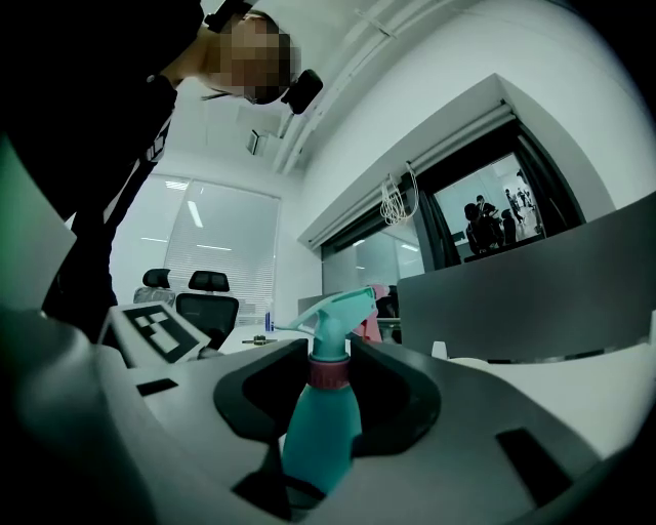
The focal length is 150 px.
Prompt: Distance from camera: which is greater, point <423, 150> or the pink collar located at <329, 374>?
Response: Of the pair point <423, 150> and the pink collar located at <329, 374>, the one farther out is point <423, 150>.

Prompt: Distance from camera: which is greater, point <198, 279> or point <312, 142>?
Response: Of the pair point <198, 279> and point <312, 142>, the one farther out is point <312, 142>.

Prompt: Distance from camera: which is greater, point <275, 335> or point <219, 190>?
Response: Of the pair point <275, 335> and point <219, 190>, the one farther out is point <219, 190>.

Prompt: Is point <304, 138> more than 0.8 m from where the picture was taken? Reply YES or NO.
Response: YES.

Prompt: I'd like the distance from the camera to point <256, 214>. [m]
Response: The estimated depth of point <256, 214> from the camera is 1.72 m.

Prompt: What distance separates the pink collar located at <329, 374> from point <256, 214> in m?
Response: Taking depth into account, the pink collar located at <329, 374> and point <256, 214> are 1.98 m apart.

